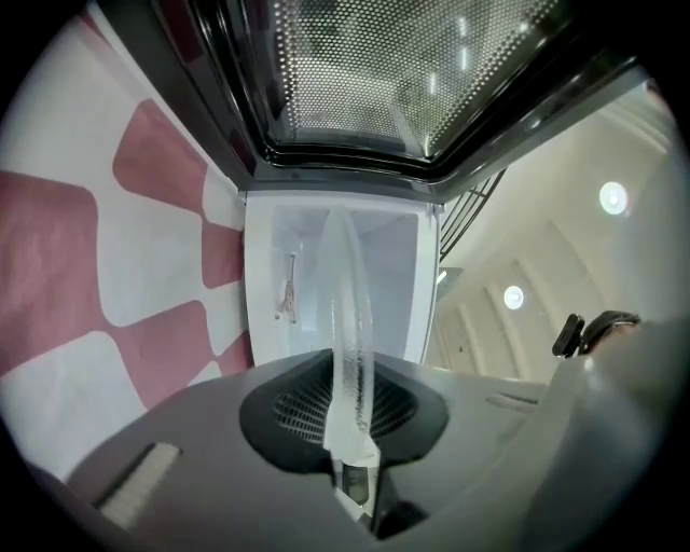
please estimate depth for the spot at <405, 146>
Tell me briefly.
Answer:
About 109 mm from the camera.
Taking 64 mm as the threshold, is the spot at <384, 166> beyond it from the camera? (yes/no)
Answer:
yes
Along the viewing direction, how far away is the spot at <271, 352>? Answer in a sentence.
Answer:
That's 193 mm.
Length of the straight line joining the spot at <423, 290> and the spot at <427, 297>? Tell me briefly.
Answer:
Somewhere around 11 mm.
